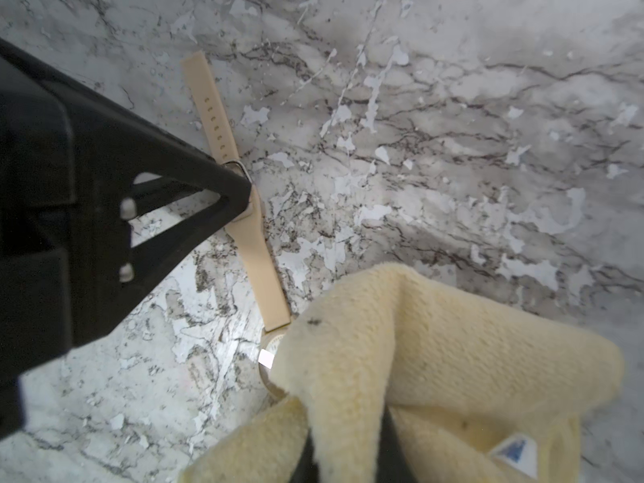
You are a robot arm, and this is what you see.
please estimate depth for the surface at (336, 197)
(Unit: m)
0.138m

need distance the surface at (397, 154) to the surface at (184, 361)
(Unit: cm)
14.9cm

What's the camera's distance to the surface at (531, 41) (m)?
0.125m

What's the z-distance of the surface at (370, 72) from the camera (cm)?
13.9cm

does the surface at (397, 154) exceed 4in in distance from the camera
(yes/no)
Yes

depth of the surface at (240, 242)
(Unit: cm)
14.6cm

